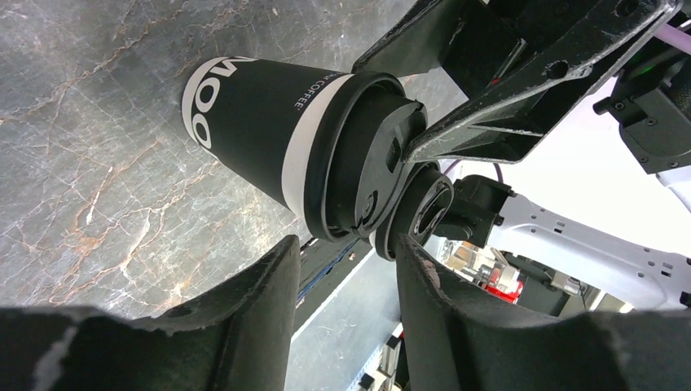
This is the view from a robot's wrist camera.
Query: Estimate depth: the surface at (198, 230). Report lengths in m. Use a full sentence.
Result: The surface at (198, 230) appears at a camera distance of 0.251 m.
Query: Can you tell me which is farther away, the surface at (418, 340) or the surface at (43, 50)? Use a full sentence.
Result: Between the surface at (418, 340) and the surface at (43, 50), the one lying at greater depth is the surface at (43, 50).
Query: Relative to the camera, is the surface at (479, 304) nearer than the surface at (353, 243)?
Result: Yes
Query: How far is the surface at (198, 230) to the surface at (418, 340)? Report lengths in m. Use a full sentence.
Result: The actual distance between the surface at (198, 230) and the surface at (418, 340) is close to 0.202 m.
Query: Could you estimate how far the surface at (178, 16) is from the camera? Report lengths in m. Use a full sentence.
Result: The distance between the lens and the surface at (178, 16) is 0.185 m.
